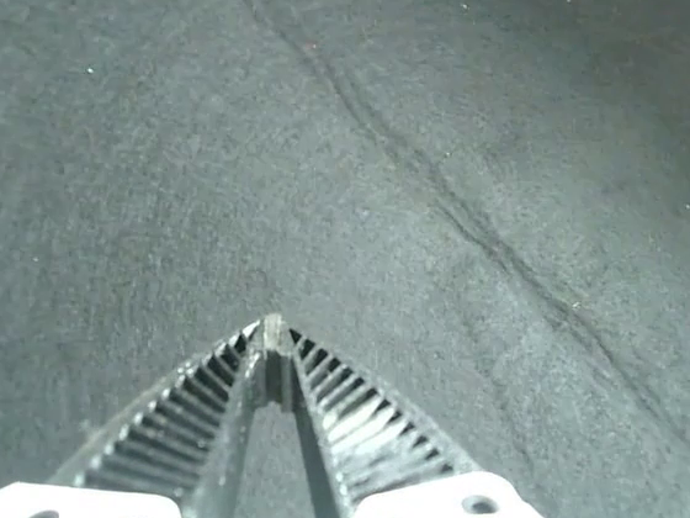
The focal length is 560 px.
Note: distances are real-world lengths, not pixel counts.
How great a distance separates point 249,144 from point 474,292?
120 mm

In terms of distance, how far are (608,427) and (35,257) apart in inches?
8.97

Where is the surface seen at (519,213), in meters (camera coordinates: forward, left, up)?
(0.267, -0.083, 0.021)

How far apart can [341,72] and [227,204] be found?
0.350 feet

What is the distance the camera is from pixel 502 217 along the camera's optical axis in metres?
0.265

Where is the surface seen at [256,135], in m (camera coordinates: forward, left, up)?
(0.256, 0.041, 0.057)

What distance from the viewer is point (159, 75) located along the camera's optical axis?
0.266 m

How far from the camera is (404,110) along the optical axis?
0.951ft

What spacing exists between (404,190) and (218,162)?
0.087 meters

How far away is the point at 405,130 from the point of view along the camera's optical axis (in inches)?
11.19

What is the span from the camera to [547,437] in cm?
21.1

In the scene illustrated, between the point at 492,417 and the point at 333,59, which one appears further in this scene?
the point at 333,59

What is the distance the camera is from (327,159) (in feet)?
0.851

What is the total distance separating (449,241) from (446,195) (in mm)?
27

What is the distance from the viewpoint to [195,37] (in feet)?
0.932

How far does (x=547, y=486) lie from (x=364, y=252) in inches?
4.44

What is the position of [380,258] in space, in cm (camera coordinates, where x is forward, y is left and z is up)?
(24.0, -1.5, 0.0)

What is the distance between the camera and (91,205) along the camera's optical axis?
22.4cm

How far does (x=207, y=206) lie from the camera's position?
0.232 m
